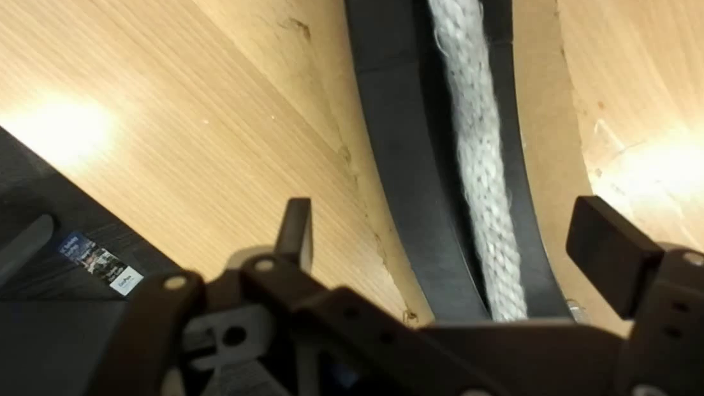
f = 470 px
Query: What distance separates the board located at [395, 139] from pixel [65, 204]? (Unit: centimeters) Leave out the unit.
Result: 115.9
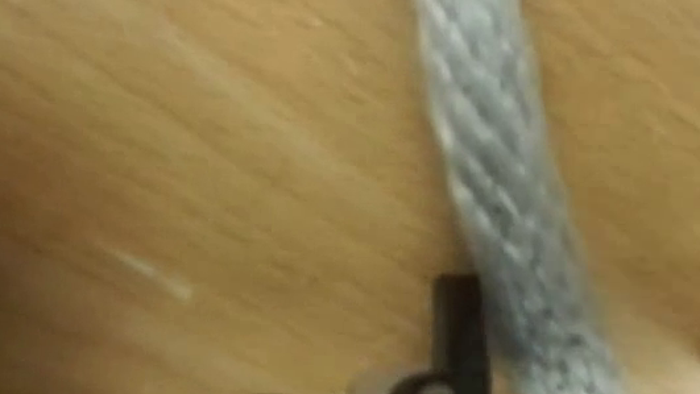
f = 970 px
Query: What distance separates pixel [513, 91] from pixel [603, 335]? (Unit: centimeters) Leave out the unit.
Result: 4.5
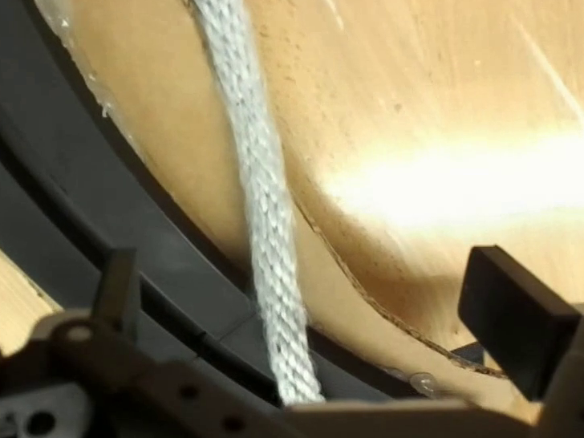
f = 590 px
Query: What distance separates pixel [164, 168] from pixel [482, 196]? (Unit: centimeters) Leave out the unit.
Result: 18.2
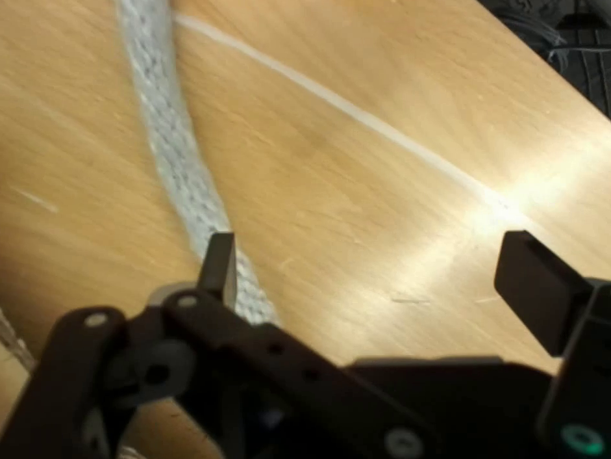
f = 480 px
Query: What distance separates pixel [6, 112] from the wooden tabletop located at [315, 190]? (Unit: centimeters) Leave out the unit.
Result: 11.9
